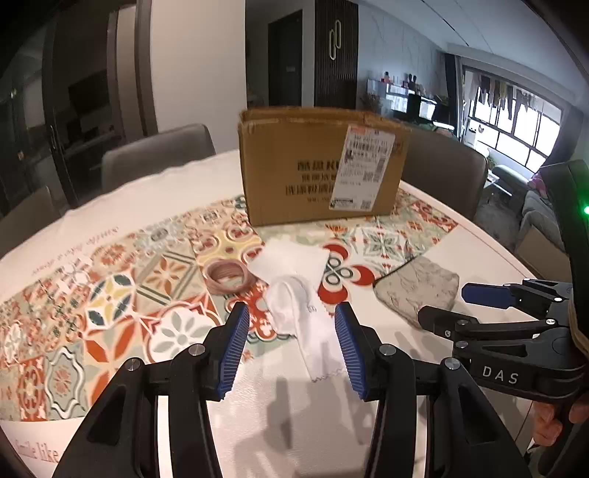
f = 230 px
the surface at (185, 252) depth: 280 mm
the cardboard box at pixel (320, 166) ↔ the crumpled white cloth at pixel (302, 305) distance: 171 mm
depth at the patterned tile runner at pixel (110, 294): 218 mm
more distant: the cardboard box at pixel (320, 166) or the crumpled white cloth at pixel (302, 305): the cardboard box
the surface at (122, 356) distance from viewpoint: 161 mm
